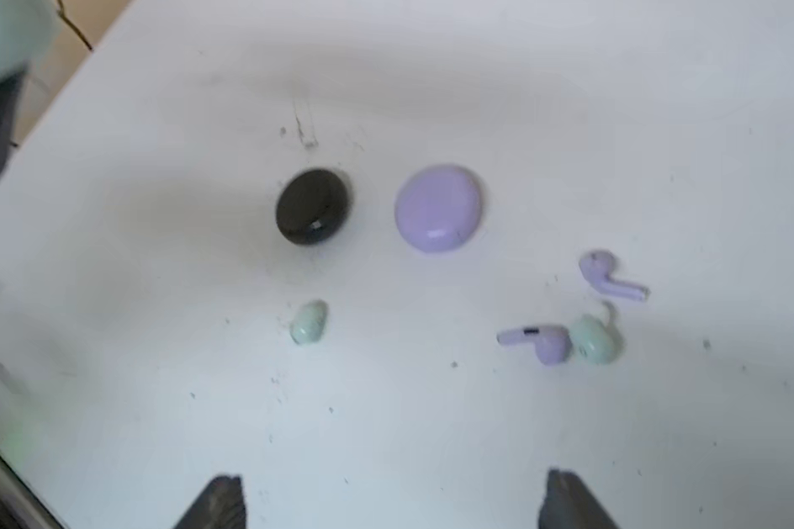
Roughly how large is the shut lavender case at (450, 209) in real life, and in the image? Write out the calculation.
Actual size: about 5.0 cm
Endpoints: (394, 209), (484, 209)
Apparent size = 484 - 394 = 90 px
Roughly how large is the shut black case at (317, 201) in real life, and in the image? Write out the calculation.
Actual size: about 5.0 cm
Endpoints: (283, 235), (342, 177)
Apparent size = sqrt((342 - 283)^2 + (235 - 177)^2) = 83 px
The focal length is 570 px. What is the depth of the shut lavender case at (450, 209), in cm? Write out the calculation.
Depth = focal length * actual size / apparent size = 570 * 5.0 / 90 = 31.7 cm
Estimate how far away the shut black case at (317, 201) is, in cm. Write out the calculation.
Depth = focal length * actual size / apparent size = 570 * 5.0 / 83 = 34.3 cm
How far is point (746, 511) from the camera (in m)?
0.217
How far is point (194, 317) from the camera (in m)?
0.368
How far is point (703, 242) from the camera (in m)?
0.271
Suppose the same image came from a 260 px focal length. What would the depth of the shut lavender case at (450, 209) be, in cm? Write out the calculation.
Depth = focal length * actual size / apparent size = 260 * 5.0 / 90 = 14.4 cm
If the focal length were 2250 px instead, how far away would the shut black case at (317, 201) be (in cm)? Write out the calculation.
Depth = focal length * actual size / apparent size = 2250 * 5.0 / 83 = 135.5 cm
